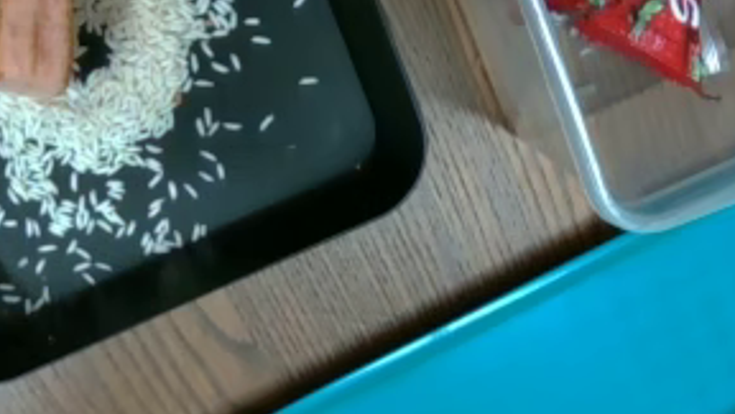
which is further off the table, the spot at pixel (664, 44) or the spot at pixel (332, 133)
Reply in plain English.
Of the spot at pixel (664, 44) and the spot at pixel (332, 133), the spot at pixel (664, 44) is higher.
